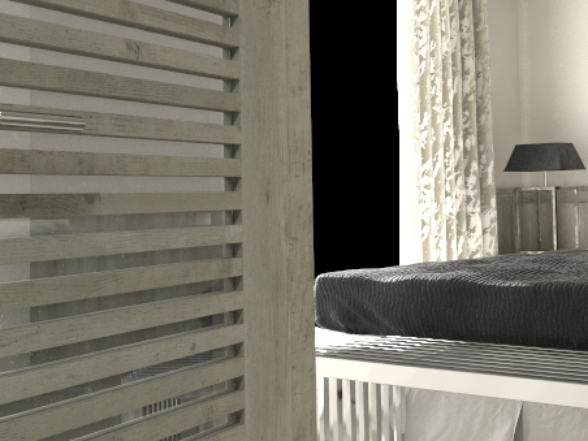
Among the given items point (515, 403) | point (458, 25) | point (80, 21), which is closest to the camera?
point (80, 21)

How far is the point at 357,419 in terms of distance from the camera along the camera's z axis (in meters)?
4.36

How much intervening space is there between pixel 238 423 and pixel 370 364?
154 centimetres

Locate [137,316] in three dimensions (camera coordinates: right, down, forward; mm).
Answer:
(-262, 161, 1990)

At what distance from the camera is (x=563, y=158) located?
6.87 m

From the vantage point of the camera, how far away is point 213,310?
222cm

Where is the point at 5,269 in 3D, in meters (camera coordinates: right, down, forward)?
(-0.42, 0.07, 1.73)

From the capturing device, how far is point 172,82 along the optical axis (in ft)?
6.97

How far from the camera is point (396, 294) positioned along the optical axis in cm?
456

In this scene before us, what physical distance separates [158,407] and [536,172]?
577cm

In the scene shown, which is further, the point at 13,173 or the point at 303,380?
the point at 303,380

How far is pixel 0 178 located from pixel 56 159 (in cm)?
11

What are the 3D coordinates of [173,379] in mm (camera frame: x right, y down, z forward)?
(-210, 280, 2092)

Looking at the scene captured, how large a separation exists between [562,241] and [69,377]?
5.93 metres

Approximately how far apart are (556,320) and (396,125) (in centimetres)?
301

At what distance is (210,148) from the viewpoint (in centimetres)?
224

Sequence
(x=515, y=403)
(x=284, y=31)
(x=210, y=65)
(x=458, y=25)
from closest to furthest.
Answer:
1. (x=210, y=65)
2. (x=284, y=31)
3. (x=515, y=403)
4. (x=458, y=25)

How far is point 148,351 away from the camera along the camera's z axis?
2022 mm

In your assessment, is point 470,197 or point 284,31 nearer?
point 284,31

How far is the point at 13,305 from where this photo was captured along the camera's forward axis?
172cm

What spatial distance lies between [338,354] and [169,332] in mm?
1970

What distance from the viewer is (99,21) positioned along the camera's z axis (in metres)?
1.93

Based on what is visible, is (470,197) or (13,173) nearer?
(13,173)
